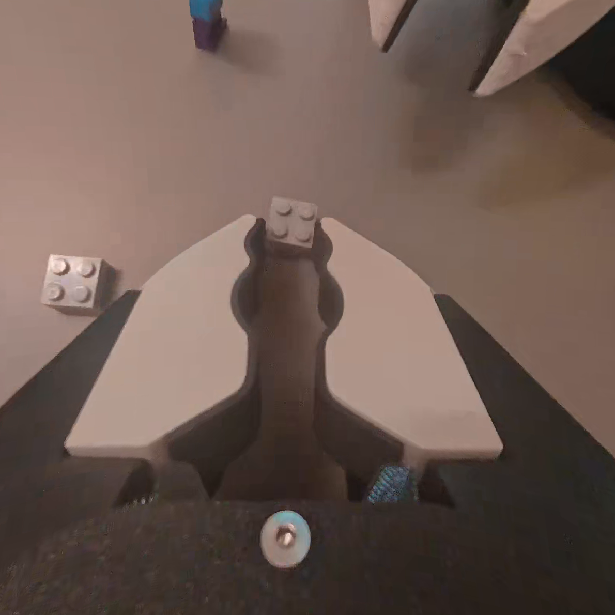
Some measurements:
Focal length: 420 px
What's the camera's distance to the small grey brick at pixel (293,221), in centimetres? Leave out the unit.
13.9
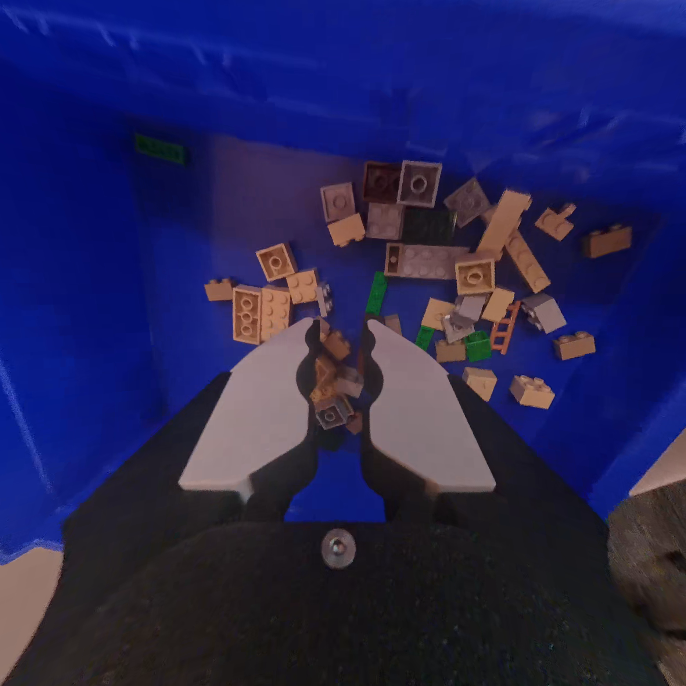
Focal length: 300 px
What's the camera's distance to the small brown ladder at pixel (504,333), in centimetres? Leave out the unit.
16.5
